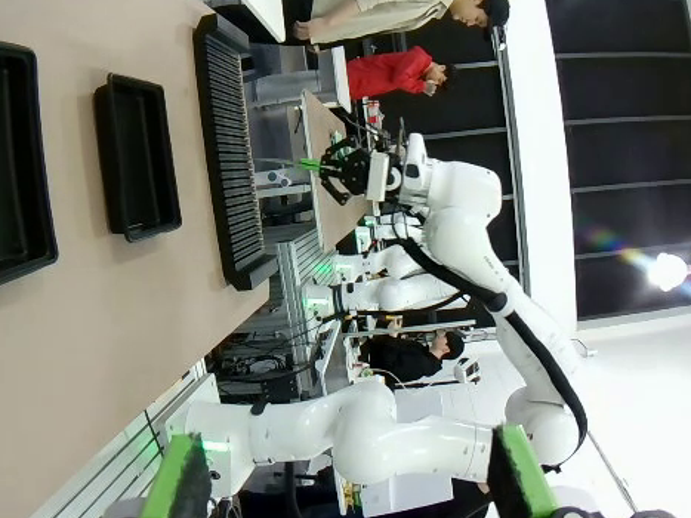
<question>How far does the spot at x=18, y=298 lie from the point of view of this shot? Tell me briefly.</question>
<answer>Measured from the camera, the spot at x=18, y=298 is 1.3 ft away.</answer>
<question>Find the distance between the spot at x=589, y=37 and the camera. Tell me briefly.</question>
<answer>Relative to the camera, the spot at x=589, y=37 sits at a depth of 15.3 ft.</answer>
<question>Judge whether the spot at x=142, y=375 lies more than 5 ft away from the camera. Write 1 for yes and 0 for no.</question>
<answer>0</answer>
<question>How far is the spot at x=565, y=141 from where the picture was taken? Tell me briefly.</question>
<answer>From the viewpoint of this photo, the spot at x=565, y=141 is 16.1 ft away.</answer>
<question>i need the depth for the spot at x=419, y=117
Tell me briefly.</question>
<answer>Seen from the camera, the spot at x=419, y=117 lies at a depth of 17.0 ft.</answer>
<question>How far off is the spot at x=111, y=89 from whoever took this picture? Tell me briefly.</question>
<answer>The camera is separated from the spot at x=111, y=89 by 1.7 ft.</answer>
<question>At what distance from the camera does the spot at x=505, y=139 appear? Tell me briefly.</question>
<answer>The camera sees the spot at x=505, y=139 at a depth of 16.8 ft.</answer>
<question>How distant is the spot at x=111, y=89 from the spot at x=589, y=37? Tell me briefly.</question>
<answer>The spot at x=589, y=37 and the spot at x=111, y=89 are 17.5 ft apart.</answer>
